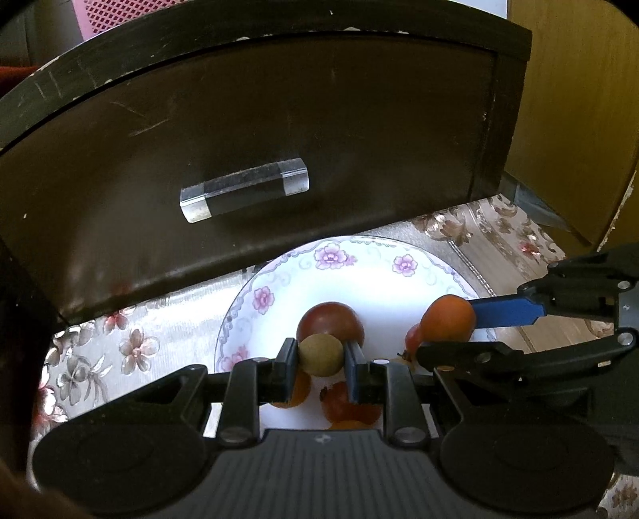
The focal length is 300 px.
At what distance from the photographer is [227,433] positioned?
6.2cm

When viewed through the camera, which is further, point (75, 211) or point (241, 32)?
point (75, 211)

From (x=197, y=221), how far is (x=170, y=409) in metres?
0.174

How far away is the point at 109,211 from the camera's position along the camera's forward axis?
17.3 cm

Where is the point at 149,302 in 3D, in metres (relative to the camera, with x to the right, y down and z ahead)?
(-0.153, 0.022, 0.232)

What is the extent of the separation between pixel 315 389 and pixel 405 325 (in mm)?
79

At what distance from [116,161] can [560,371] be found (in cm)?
25.7

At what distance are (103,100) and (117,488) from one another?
19.4 cm

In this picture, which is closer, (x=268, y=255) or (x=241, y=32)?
(x=241, y=32)

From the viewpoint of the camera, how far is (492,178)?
0.899ft

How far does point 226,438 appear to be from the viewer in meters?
0.060

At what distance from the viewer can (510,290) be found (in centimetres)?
22.6

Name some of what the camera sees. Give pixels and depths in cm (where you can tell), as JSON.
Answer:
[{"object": "small olive-green fruit", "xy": [322, 354], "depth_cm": 13.7}, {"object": "white floral plate", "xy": [399, 280], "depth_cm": 22.5}, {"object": "large dark red fruit", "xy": [330, 321], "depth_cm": 17.1}, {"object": "clear handle", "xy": [245, 195]}, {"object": "orange fruit", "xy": [449, 319], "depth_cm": 14.5}]

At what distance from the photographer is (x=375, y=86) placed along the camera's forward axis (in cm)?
17.5

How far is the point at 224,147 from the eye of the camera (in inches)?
6.95

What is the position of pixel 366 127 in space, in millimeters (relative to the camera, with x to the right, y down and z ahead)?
(33, -111, 199)

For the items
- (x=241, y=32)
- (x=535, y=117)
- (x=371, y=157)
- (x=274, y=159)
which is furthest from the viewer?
(x=535, y=117)

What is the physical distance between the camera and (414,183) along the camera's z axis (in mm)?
251
